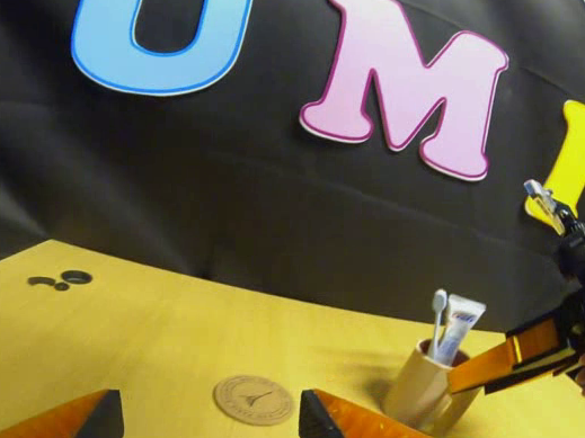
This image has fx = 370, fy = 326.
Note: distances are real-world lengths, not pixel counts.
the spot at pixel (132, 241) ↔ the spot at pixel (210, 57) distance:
38.4 cm.
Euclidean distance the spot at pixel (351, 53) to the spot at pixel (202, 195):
36.1 cm.
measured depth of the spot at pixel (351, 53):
51.8 cm.
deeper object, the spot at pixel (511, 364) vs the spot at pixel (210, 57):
The spot at pixel (210, 57).
